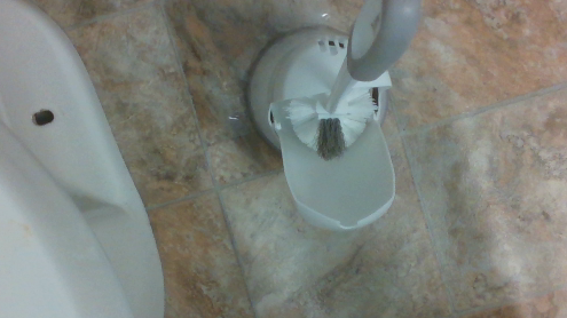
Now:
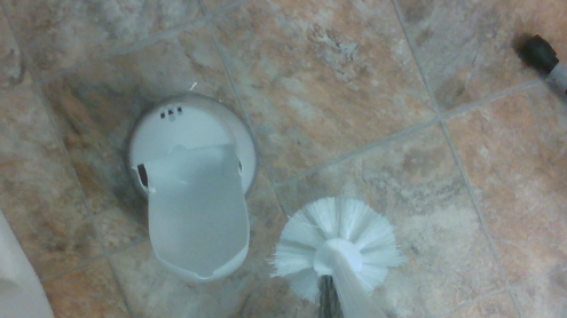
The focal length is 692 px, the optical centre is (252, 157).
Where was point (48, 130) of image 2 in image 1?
[168, 53]
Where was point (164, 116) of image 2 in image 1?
[324, 49]
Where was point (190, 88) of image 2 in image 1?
[323, 21]
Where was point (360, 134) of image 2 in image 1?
[502, 87]
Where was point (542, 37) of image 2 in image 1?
out of view
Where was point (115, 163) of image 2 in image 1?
[234, 93]
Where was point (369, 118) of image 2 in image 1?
[514, 70]
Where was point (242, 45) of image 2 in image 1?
out of view
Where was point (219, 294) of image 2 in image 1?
[330, 242]
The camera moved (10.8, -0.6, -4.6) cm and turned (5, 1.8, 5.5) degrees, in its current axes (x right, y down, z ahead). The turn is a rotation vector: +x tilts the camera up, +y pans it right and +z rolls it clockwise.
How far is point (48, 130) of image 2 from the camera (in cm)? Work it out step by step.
Match in image 1: (168, 53)
Lens distortion: small
With the camera's turn undone = (168, 53) rotated by (-5, -1.8, -5.5) degrees = (140, 123)
Disparity in x = 140 - 48 = 92 px
Pixels from centre = 140 - 252 = -112 px
Depth = (focal length × move right - pixels from centre × move ahead) / disparity = (692 × 10.8 - (-112) × (-4.6)) / 92 = (7473.6 - 515.2) / 92 = 6958.4 / 92 = 75.6 cm
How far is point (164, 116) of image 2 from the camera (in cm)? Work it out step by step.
Match in image 1: (324, 49)
Lens distortion: small
With the camera's turn undone = (324, 49) rotated by (-5, -1.8, -5.5) degrees = (294, 105)
Disparity in x = 294 - 164 = 130 px
Pixels from centre = 294 - 252 = 42 px
Depth = (focal length × move right - pixels from centre × move ahead) / disparity = (692 × 10.8 - 42 × (-4.6)) / 130 = (7473.6 - (-193.2)) / 130 = 7666.8 / 130 = 59.0 cm
